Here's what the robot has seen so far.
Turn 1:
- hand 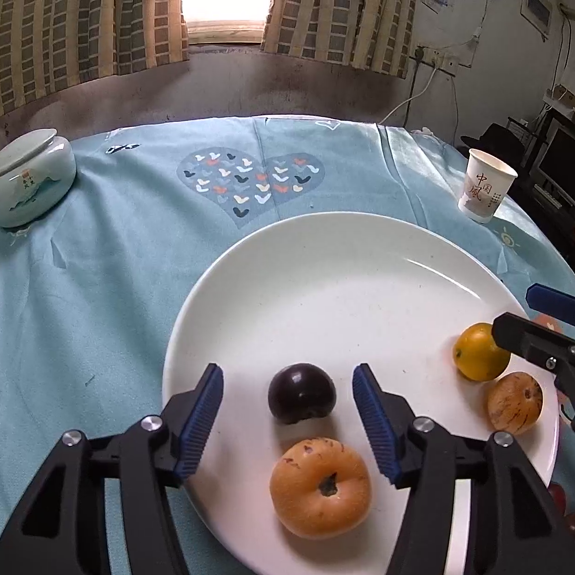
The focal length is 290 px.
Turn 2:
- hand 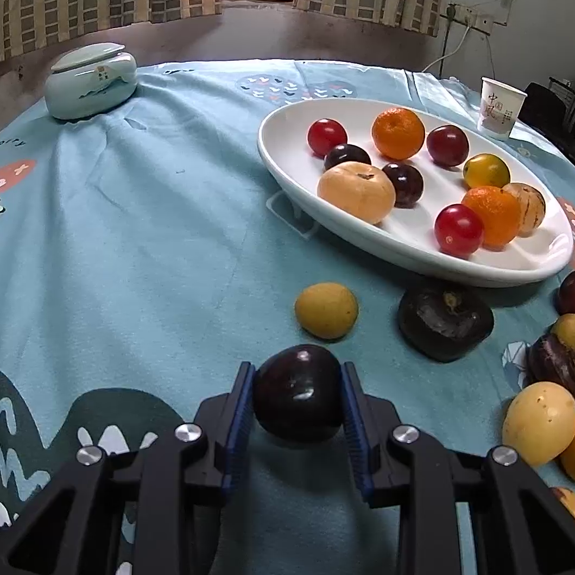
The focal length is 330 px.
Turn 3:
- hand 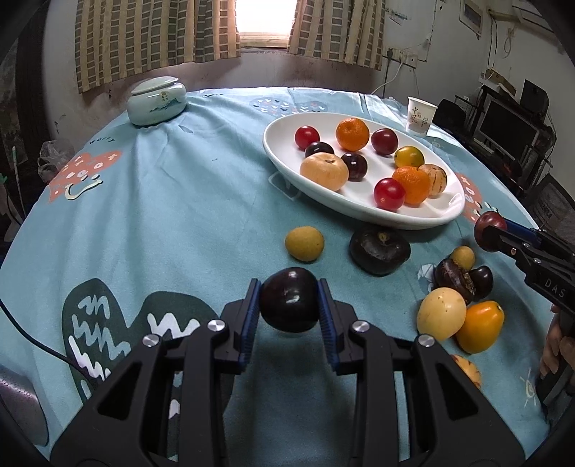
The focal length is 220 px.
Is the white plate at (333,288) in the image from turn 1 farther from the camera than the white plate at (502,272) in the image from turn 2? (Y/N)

Y

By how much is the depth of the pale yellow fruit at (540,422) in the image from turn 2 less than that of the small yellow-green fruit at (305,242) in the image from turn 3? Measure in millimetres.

54

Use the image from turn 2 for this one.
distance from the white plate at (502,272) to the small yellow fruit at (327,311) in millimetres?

90

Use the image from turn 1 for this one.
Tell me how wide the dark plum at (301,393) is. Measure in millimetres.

32

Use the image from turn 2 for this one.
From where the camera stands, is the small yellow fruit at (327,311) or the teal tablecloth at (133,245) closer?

small yellow fruit

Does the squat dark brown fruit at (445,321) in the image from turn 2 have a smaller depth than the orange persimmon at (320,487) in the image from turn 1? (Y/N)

N

